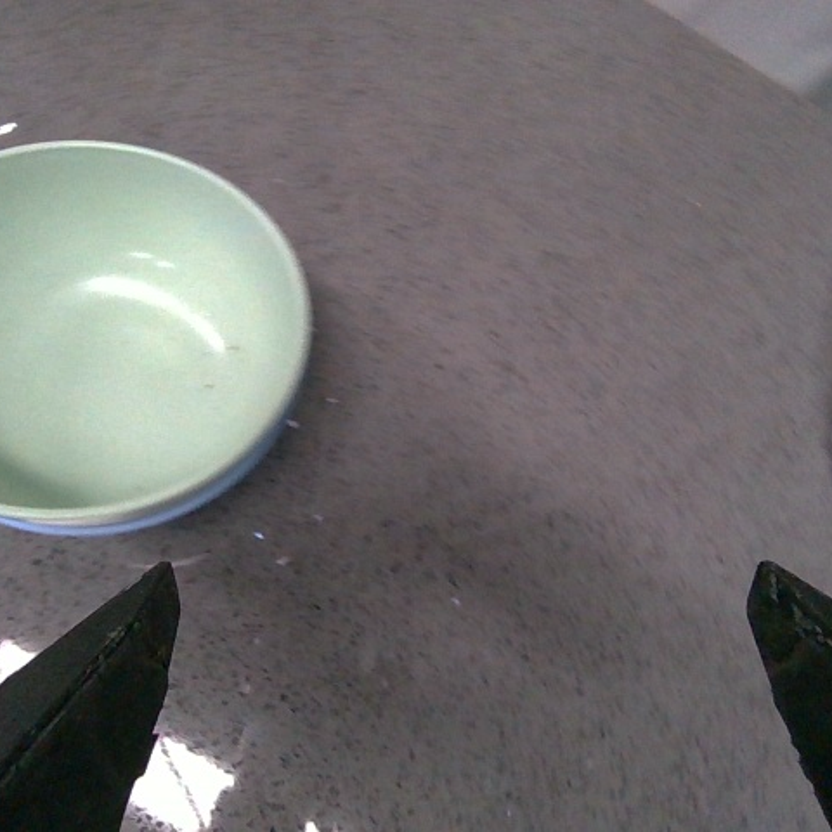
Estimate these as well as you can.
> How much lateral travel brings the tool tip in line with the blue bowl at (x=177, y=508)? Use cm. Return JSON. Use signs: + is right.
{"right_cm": -7.3}
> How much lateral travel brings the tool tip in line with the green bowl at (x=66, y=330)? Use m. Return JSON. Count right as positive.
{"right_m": -0.134}
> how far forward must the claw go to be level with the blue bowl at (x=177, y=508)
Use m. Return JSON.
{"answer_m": 0.090}
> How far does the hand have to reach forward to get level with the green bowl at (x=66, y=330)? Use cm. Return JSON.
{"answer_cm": 17.0}
